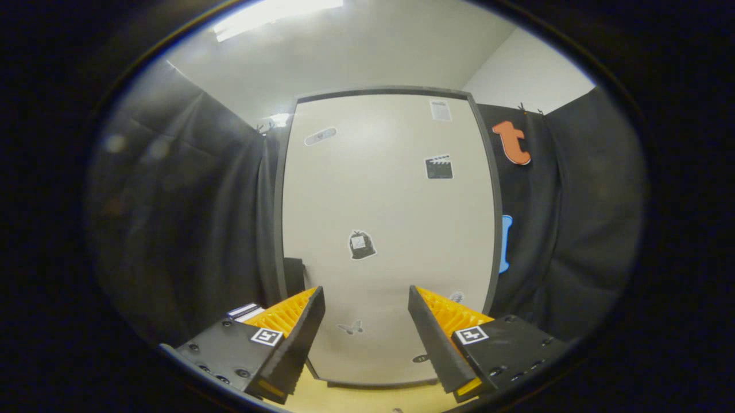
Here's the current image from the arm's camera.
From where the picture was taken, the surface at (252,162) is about 0.82 metres away.
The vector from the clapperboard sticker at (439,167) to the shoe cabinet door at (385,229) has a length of 0.13 metres.
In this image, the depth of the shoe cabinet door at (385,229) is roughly 0.26 metres.
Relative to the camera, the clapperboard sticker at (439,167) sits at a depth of 0.26 metres.
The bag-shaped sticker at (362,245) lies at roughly 0.26 metres from the camera.
